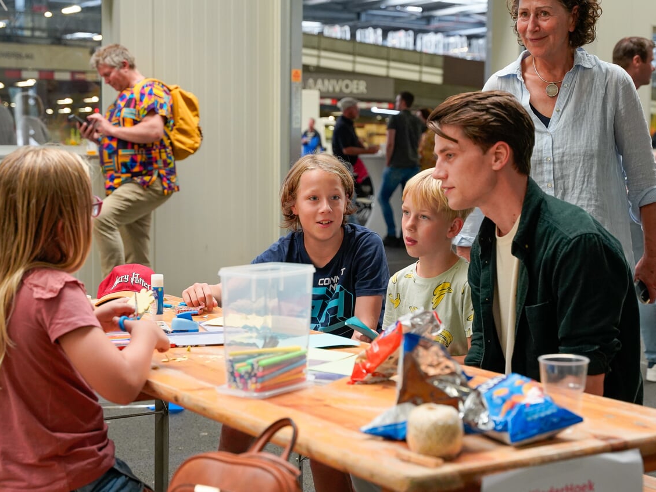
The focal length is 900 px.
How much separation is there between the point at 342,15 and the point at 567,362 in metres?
19.1

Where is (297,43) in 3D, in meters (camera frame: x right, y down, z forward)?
(-0.23, -1.53, 6.79)

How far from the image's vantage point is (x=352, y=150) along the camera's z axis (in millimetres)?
11037

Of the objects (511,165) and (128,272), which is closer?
(511,165)

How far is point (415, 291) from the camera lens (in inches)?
111

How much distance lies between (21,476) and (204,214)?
15.9 ft

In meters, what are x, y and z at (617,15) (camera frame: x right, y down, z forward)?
(2.73, -2.16, 8.43)

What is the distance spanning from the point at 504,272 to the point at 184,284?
4.68 m

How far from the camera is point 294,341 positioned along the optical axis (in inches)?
72.8

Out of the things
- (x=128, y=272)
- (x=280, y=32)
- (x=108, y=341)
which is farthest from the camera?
(x=280, y=32)

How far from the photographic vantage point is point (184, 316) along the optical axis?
9.01 ft

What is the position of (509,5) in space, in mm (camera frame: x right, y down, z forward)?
(639, -845, 3149)

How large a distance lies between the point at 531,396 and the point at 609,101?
1647 mm

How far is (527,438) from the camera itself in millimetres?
1421

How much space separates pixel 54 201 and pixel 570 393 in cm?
114

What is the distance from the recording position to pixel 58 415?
195cm

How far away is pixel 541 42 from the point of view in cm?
285

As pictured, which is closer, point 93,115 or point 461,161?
point 461,161

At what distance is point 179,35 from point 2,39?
3.95 feet

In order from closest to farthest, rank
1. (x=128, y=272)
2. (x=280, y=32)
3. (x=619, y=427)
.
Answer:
(x=619, y=427), (x=128, y=272), (x=280, y=32)

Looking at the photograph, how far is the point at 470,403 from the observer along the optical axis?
148 cm

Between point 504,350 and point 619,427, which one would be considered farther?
point 504,350

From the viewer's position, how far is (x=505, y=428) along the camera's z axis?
1432 mm
